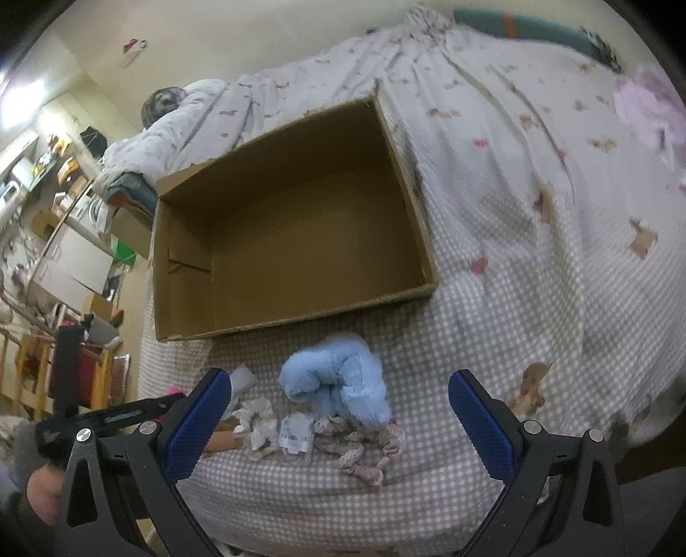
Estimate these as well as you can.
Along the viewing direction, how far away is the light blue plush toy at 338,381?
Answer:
Approximately 0.195 metres.
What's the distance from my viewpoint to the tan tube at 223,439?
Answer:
Approximately 0.233 metres.
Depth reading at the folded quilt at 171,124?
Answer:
Approximately 0.606 metres.
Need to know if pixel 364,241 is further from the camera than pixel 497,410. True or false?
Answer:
True.
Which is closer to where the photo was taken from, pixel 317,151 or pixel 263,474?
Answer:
Pixel 263,474.
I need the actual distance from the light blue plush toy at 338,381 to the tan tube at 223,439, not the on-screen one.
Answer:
Approximately 0.157 metres.
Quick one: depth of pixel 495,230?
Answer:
Approximately 0.243 metres.
